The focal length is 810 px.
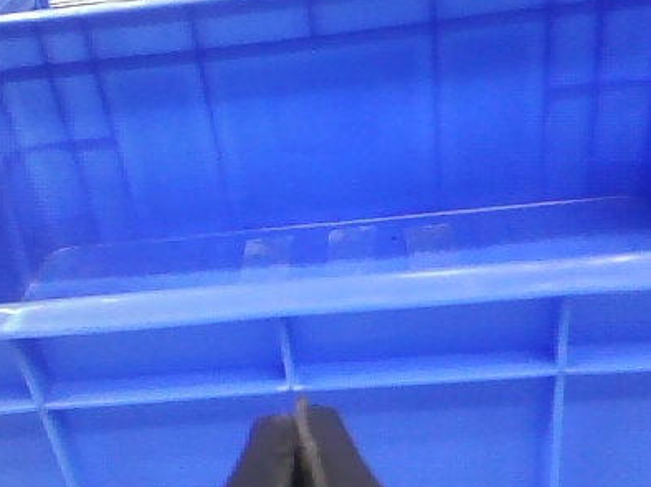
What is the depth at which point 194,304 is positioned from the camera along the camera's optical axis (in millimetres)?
193

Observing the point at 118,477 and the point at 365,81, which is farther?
the point at 365,81

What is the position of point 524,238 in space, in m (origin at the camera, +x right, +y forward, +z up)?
(0.119, 0.491, 0.003)

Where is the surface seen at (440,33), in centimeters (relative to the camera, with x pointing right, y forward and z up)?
(6.5, 46.4, 11.9)

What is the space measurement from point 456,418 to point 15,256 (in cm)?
36.0

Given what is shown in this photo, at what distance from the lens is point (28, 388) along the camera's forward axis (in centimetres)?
21.0

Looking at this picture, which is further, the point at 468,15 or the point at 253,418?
the point at 468,15

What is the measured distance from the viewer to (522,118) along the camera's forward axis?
49.0 centimetres

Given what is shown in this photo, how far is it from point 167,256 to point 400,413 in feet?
1.065

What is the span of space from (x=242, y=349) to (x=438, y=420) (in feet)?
0.187

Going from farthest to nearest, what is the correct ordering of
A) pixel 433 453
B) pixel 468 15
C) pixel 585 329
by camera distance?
pixel 468 15 → pixel 433 453 → pixel 585 329

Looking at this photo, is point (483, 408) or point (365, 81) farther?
point (365, 81)

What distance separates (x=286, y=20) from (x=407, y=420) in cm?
30.2

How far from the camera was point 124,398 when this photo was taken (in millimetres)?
208

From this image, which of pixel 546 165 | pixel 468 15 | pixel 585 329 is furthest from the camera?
pixel 546 165

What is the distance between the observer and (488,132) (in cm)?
49.5

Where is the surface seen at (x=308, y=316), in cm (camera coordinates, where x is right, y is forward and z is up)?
(-0.4, 19.6, -1.8)

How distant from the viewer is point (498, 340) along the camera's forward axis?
20.4 cm

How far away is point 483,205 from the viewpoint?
0.519m

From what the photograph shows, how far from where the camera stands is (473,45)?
0.468m

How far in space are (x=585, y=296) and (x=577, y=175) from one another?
33.2 cm

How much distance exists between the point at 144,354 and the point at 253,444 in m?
0.109

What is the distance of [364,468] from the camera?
0.096m
